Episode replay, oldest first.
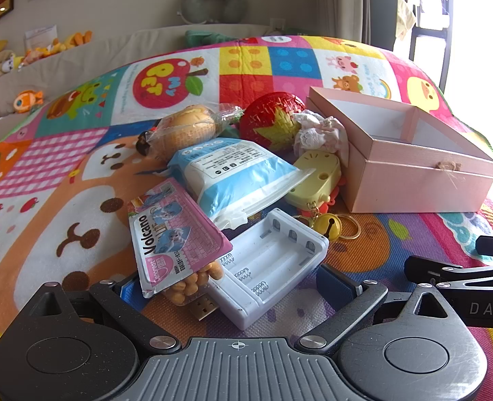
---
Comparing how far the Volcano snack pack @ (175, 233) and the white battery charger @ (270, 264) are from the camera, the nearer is the Volcano snack pack.
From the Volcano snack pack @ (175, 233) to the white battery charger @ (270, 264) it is 6.2 cm.
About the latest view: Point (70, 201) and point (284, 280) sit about 21.8 cm from each other.
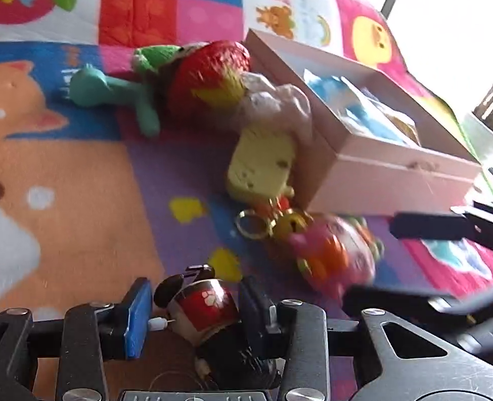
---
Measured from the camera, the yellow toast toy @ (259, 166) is 24.6 cm away.
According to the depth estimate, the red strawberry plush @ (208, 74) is 26.0 cm from the camera.
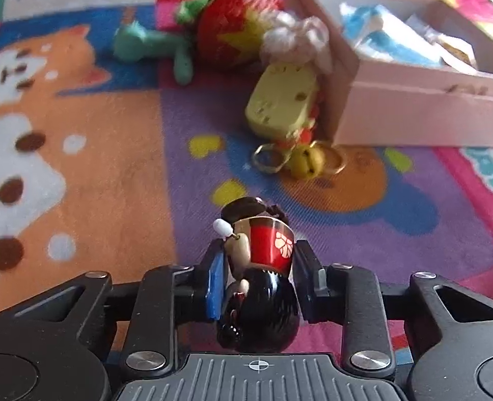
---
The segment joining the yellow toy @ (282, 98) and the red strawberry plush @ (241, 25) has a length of 7.1 cm.
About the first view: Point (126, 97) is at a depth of 41.4 cm.
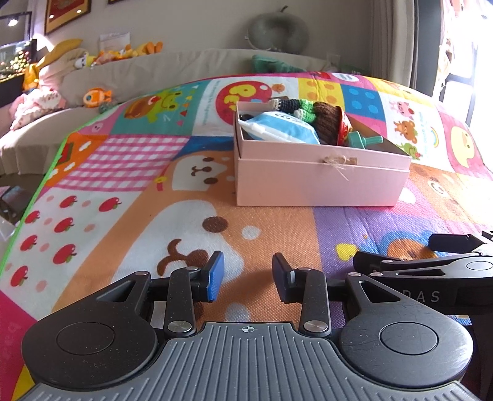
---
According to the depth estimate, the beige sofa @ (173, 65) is 102.4 cm from the camera.
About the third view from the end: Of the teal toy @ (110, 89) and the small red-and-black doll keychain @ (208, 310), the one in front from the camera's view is the small red-and-black doll keychain.
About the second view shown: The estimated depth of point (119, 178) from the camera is 22.4 cm.
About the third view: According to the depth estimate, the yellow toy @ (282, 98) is 24.2 cm from the camera.
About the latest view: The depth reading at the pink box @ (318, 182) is 21.5 cm.
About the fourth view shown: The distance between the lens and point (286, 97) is 42.8 cm.
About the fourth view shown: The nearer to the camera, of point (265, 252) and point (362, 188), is point (265, 252).
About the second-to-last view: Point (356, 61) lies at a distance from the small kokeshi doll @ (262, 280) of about 16.0 cm.
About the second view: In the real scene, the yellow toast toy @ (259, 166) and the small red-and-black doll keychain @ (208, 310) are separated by 13.3 cm, point to point.
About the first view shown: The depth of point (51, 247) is 16.2 cm.
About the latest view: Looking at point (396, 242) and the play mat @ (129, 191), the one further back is the play mat @ (129, 191).
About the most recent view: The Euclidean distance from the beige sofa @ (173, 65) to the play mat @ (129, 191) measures 108.0 cm.
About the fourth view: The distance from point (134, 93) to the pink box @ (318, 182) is 130.5 cm.
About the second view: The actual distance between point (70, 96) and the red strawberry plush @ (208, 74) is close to 10.8 cm.
